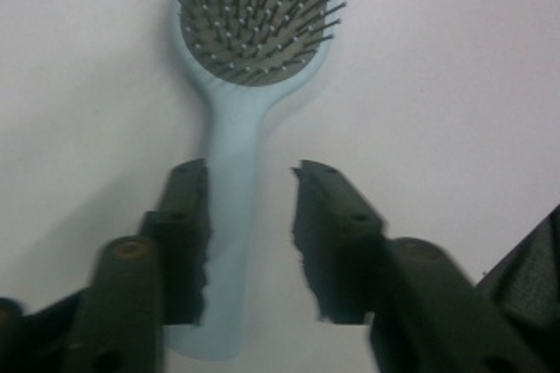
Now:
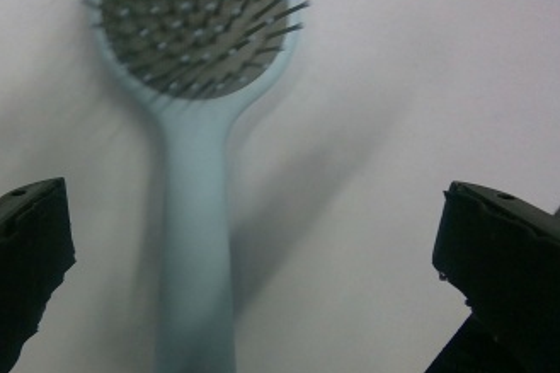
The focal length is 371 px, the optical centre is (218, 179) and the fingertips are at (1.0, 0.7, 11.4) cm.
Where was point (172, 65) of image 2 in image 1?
[230, 55]
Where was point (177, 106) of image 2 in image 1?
[228, 88]
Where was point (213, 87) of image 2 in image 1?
[258, 77]
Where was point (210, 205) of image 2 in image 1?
[243, 162]
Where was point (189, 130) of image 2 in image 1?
[234, 108]
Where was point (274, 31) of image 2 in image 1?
[311, 41]
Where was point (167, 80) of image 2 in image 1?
[224, 67]
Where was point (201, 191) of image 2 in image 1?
[236, 155]
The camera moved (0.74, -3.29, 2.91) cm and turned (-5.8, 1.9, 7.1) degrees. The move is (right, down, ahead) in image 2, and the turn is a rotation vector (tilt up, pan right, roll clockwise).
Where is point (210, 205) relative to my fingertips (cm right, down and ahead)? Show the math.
Same point in image 1: (243, 162)
Lens distortion: small
Without the rotation = (243, 162) rotated by (5.8, -1.9, -7.1) degrees = (226, 122)
Disparity in y = 122 - 205 = -83 px
Pixels from centre = 122 - 179 = -57 px
Depth = (focal length * move down - pixels from centre * move ahead) / disparity = (371 * (-3.29) - (-57) * 2.91) / (-83) = (-1220.59 - (-165.87)) / (-83) = -1054.72 / (-83) = 12.7 cm
Right of the camera = (x - centre x) * depth / focal length = (210 - 218) * 12.7 / 371 = -0.3 cm
Down from the camera = (y - centre y) * depth / focal length = (205 - 179) * 12.7 / 371 = 0.9 cm
Offset = (right, down, depth) - fingertips = (-0.3, 0.9, 12.7) - (1.0, 0.7, 11.4) = (-1.3, 0.2, 1.3) cm
Between the fingers? maybe
